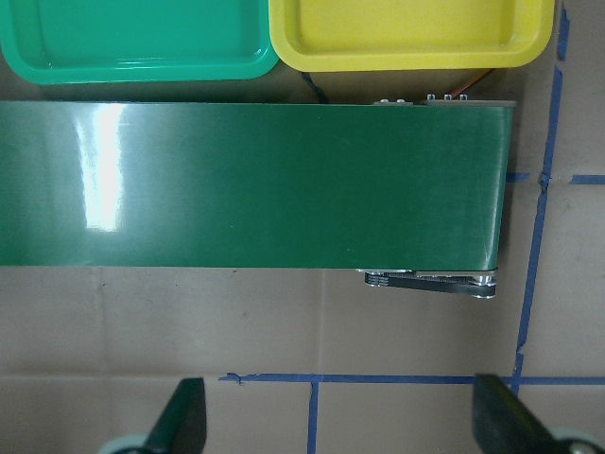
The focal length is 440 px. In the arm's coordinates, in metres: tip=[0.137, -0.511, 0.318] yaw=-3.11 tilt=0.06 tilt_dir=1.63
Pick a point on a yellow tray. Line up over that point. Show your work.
Yellow tray: pixel (318, 35)
Going straight down, the gripper lands at: (317, 249)
Offset right in the image ≈ 0.003 m
Offset up in the image ≈ 0.201 m
Image right, in the arm's axes = (cos(yaw), sin(yaw)) = (cos(-3.11), sin(-3.11)) = (-1.000, -0.032)
Image up, in the arm's axes = (-sin(yaw), cos(yaw)) = (0.032, -1.000)
Move = offset right × image right + offset up × image up = 0.003 × (-1.000, -0.032) + 0.201 × (0.032, -1.000) = (0.003, -0.201) m
Goal = tip + move = (0.137, -0.511) + (0.003, -0.201) = (0.140, -0.712) m
Distance to move = √(0.003² + (-0.201)²) = 0.201 m
Lined up before the move (within 0.02 m)? 0.201 ≥ 0.02, so no
